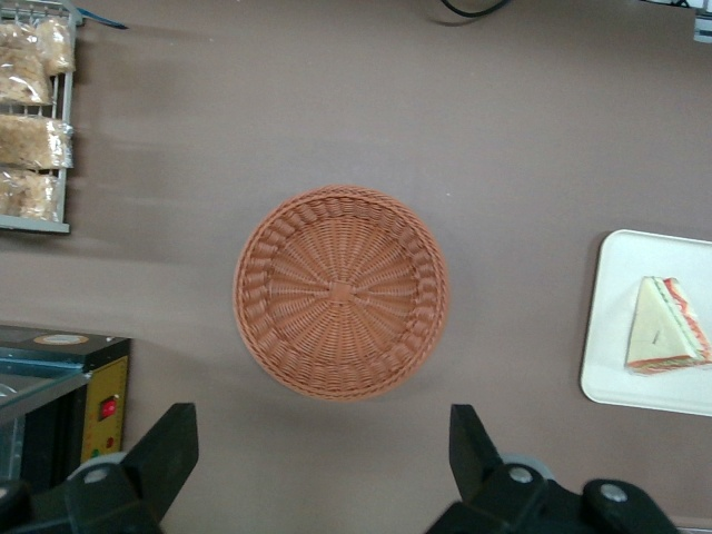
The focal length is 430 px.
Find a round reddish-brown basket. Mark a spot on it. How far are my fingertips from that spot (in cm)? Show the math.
Where the fingertips would meet: pixel (327, 411), depth ≈ 16.3 cm
Round reddish-brown basket: pixel (342, 275), depth ≈ 62.6 cm
Ahead = object depth − fingertip depth = 62.6 − 16.3 = 46.3 cm
Right of the fingertips ≈ -1.2 cm
Down from the fingertips ≈ -4.9 cm
Total distance = √(ahead² + right² + down²) = √(46.3² + (-1.2)² + (-4.9)²) = 46.6 cm
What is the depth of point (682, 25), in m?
0.646
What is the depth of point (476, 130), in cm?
64.1
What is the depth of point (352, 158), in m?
0.636
